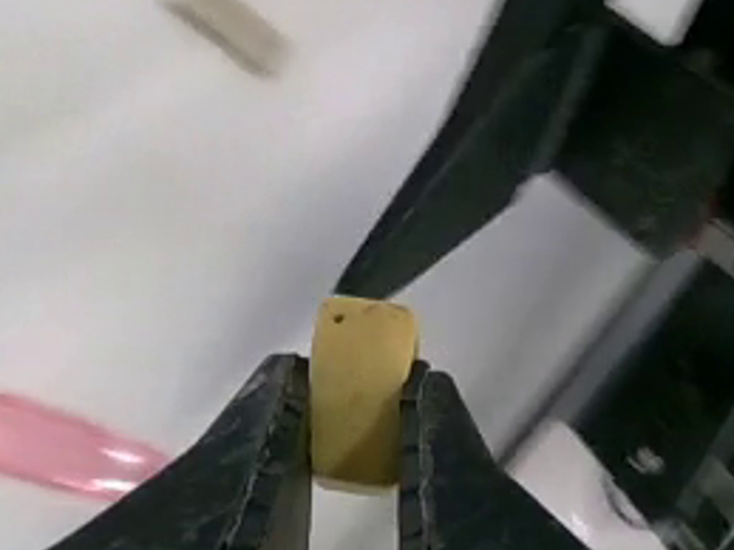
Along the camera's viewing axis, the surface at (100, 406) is 43.4cm out.
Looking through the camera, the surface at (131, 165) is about 46.7cm away.
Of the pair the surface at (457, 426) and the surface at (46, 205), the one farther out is the surface at (46, 205).
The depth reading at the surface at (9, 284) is 43.0cm.
